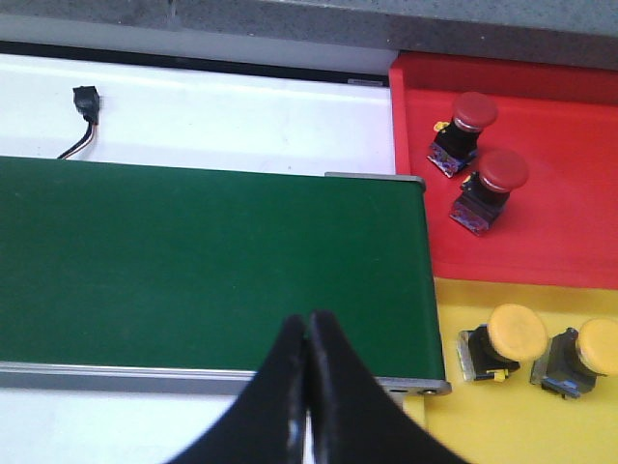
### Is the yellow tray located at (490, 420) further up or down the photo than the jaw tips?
down

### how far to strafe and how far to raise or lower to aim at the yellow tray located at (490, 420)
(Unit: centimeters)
right 12.7 centimetres, down 18.4 centimetres

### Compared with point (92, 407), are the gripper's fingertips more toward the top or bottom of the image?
top

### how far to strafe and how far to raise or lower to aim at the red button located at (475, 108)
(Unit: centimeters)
right 13.5 centimetres, up 1.9 centimetres

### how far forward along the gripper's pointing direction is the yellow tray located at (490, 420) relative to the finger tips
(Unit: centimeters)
17.5 centimetres

